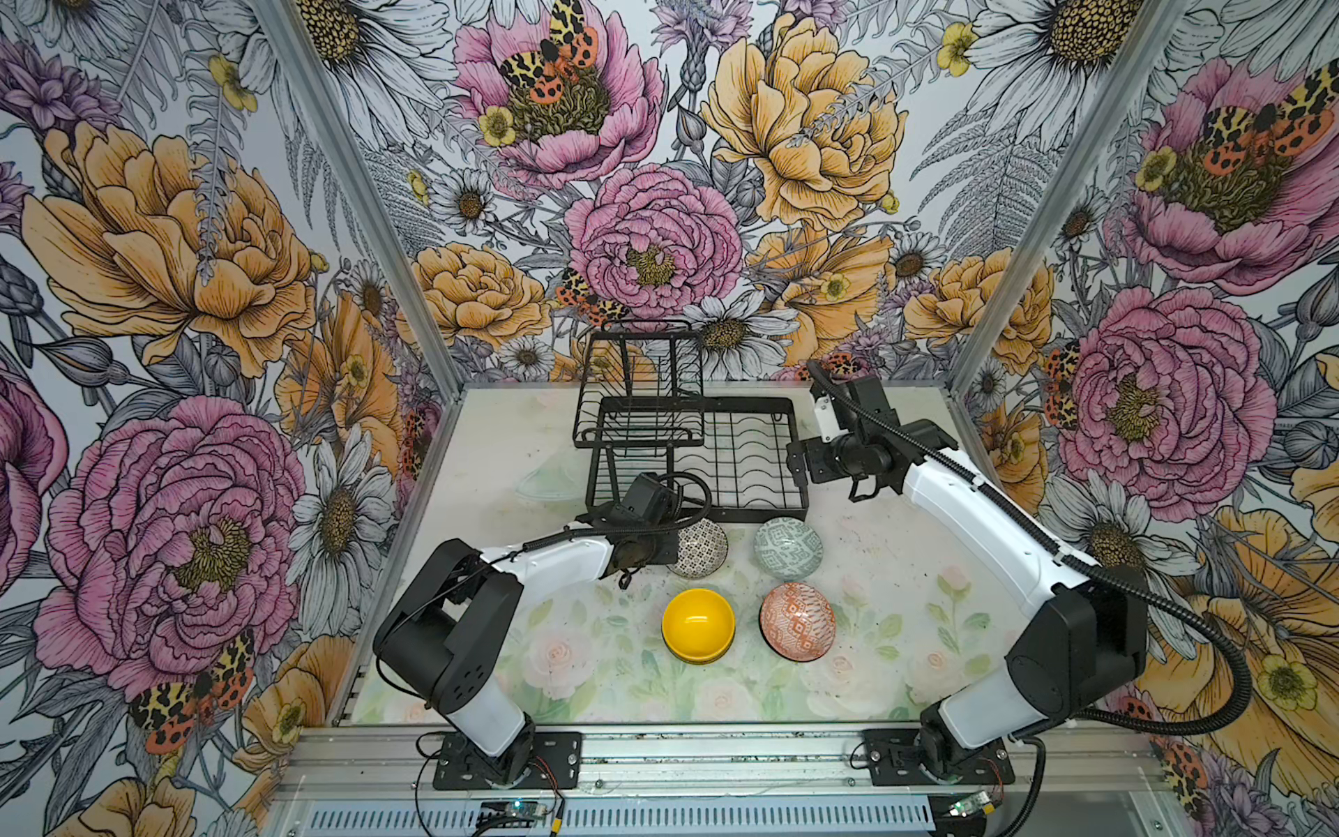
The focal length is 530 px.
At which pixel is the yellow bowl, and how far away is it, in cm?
(701, 629), 83.2 cm
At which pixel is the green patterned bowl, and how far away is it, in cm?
(789, 549), 95.8 cm
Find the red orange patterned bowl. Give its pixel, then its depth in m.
(797, 621), 0.864 m
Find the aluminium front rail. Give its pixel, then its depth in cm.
(617, 770), 74.8 cm
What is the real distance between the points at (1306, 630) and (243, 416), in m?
1.269
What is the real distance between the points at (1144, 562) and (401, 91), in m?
1.320
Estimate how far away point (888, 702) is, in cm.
81.2
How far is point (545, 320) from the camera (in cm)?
114.2
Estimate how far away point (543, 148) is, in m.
0.879
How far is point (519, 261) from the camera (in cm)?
103.4
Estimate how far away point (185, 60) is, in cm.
60.2
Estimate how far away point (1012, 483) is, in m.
1.084
